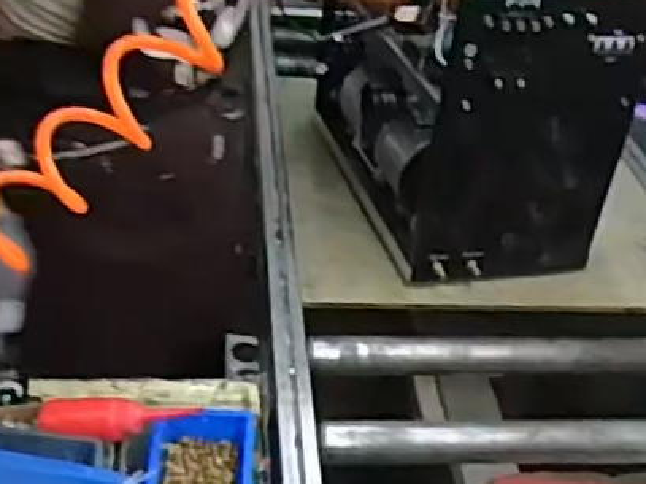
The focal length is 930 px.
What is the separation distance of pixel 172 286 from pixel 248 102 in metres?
0.758

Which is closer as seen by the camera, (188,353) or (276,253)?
(188,353)

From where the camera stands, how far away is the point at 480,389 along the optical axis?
1.444m

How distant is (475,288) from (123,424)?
55.5 centimetres

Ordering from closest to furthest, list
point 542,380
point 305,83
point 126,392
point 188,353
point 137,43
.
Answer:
point 137,43
point 126,392
point 188,353
point 305,83
point 542,380

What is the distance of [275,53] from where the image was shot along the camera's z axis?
191.7 cm

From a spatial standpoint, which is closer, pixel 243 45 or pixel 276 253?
pixel 276 253

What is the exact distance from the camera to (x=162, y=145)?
1111 millimetres

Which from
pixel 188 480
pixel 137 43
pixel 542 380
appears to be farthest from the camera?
pixel 542 380

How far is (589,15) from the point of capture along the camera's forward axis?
1.079 m

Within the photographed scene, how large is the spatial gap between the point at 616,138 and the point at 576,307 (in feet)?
0.845

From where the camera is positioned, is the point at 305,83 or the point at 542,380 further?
the point at 542,380

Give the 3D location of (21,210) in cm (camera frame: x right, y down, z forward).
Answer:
(-31.0, -3.3, 95.3)

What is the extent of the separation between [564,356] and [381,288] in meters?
0.259

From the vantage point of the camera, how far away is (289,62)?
193.2 centimetres

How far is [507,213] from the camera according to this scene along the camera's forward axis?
1249 millimetres

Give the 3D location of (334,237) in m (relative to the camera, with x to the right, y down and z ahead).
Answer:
(0.016, -0.007, 1.325)

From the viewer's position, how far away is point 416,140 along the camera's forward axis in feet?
4.227

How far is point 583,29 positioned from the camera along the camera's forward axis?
1.087 metres

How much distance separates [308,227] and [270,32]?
70.8 centimetres

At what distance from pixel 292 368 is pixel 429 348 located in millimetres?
191

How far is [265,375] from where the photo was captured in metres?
1.094

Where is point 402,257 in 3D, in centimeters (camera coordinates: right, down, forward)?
(11.0, 2.2, 127.8)
